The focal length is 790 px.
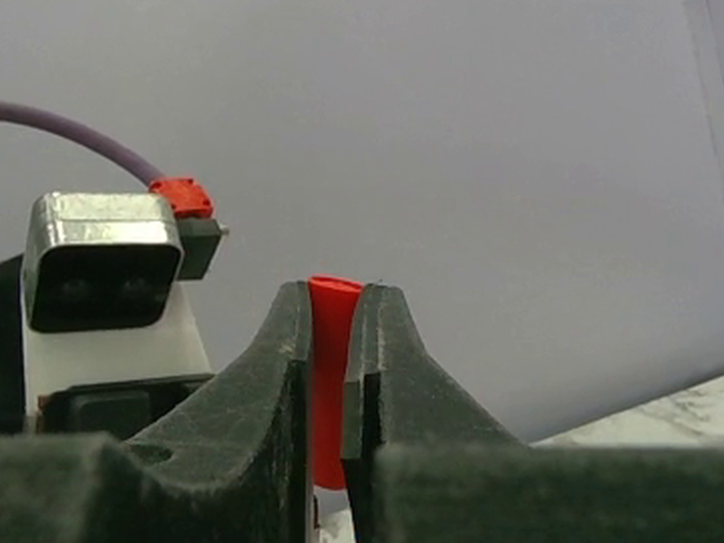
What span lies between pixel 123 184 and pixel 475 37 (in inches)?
14.24

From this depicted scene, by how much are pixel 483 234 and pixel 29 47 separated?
18.06 inches

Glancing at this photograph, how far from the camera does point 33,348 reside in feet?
0.821

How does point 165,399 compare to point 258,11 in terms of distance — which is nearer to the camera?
point 165,399

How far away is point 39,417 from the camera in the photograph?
0.241 meters

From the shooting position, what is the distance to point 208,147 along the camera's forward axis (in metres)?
0.718

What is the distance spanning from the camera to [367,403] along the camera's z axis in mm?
91

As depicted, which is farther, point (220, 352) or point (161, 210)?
point (220, 352)

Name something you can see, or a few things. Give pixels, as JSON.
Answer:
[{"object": "red cap", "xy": [330, 389]}]

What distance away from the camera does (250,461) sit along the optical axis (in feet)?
0.237

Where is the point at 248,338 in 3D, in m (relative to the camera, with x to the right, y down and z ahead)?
(-0.108, 0.063, 0.769)

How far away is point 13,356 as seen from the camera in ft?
0.984

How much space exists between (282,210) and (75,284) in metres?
0.515

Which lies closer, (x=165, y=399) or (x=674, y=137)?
(x=165, y=399)

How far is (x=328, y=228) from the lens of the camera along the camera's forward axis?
0.765m

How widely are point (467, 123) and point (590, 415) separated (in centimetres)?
35.8

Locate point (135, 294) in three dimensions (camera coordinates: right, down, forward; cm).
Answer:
(-7.1, 0.7, 25.1)

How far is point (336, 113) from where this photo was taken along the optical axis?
741 mm
